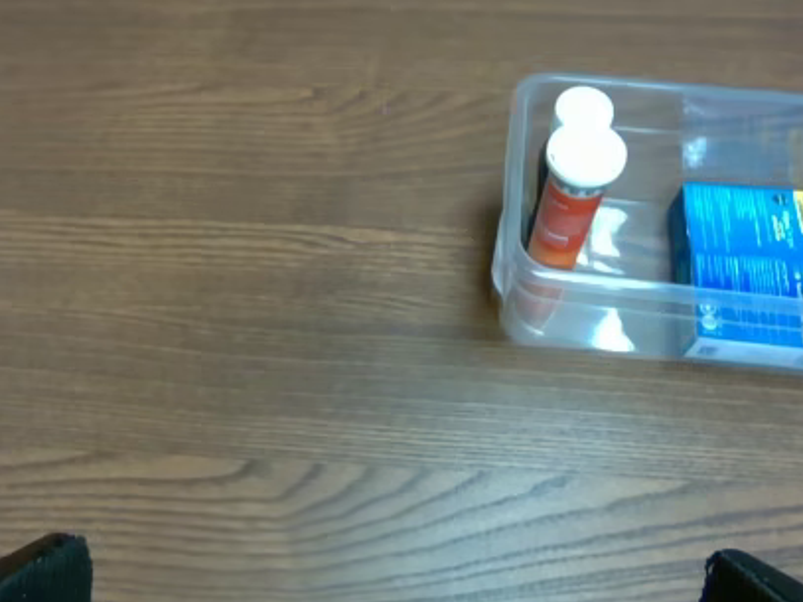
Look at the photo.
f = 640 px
1. What's the forward offset of the container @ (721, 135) from the fingertips along the tool axis (cm)?
32.0 centimeters
2. Tell me how to nudge the arm so it's aiming right at the container. I need it in cm.
Right by 19.2 centimeters, up by 1.8 centimeters
3. How far to the side of the end effector does the blue box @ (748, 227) lie (cm)?
Right by 21.8 centimeters
4. fingertips to the blue box, forward component along the gripper's pointing direction only (cm)?
31.3 centimeters
